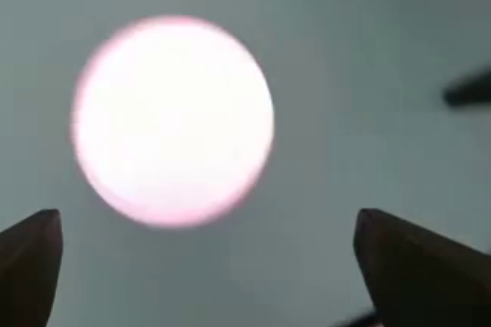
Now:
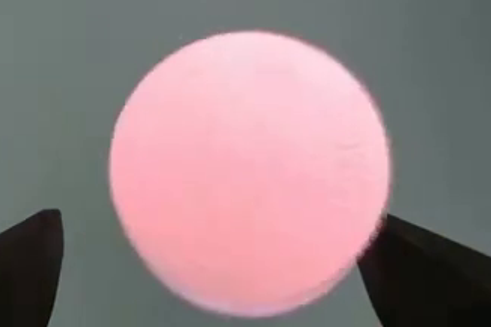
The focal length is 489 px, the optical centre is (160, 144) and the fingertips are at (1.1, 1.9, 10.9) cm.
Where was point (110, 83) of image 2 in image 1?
[59, 75]
